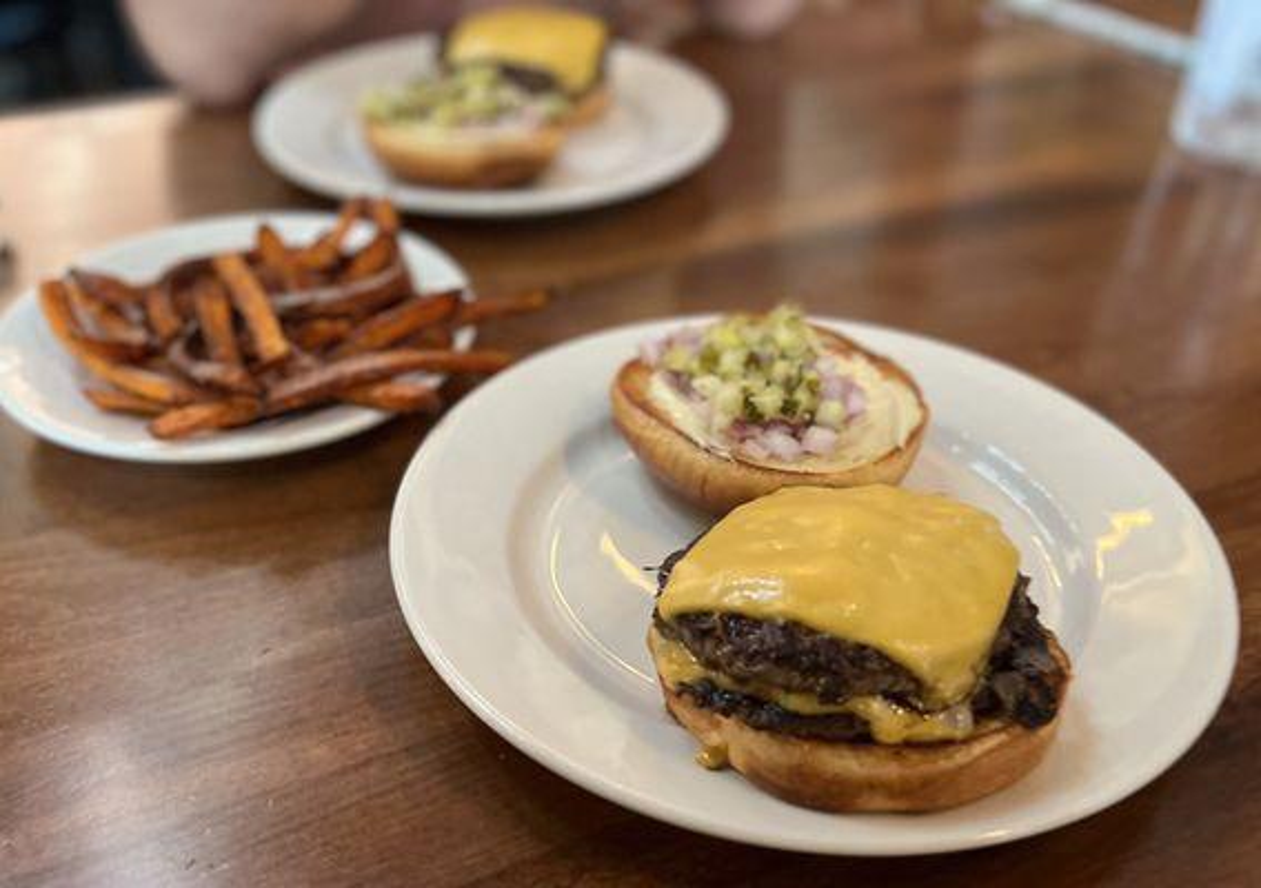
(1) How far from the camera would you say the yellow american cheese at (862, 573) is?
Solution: 523 millimeters
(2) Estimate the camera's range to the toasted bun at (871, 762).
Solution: 512 millimeters
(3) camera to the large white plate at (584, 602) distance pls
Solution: 611 millimeters
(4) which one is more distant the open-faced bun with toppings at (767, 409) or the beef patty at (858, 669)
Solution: The open-faced bun with toppings
